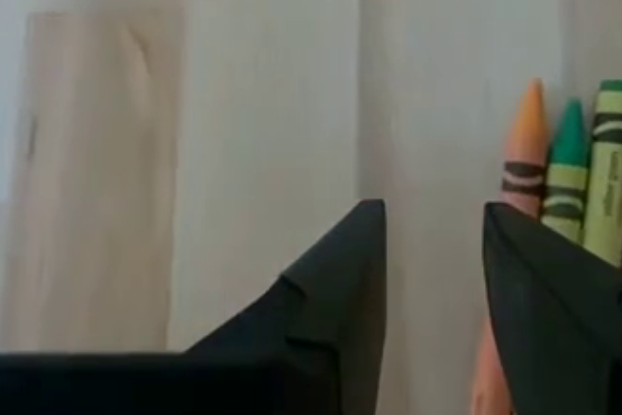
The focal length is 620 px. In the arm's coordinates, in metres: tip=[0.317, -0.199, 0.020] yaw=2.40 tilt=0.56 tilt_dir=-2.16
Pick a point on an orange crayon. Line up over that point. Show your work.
Orange crayon: pixel (530, 131)
Where the gripper would land: (438, 231)
Error right in the picture ≈ 0.019 m
Error up in the picture ≈ 0.020 m
Picture right, in the arm's axes = (cos(yaw), sin(yaw)) = (cos(2.40), sin(2.40)) = (-0.737, 0.675)
Picture up, in the arm's axes = (-sin(yaw), cos(yaw)) = (-0.675, -0.737)
Move = error right × picture right + error up × picture up = 0.019 × (-0.737, 0.675) + 0.020 × (-0.675, -0.737) = (-0.028, -0.002) m
Target = tip + move = (0.317, -0.199) + (-0.028, -0.002) = (0.289, -0.201) m
Length of the move = √((-0.028)² + (-0.002)²) = 0.028 m
Already lined up (within 0.02 m)? 0.028 ≥ 0.02, so no
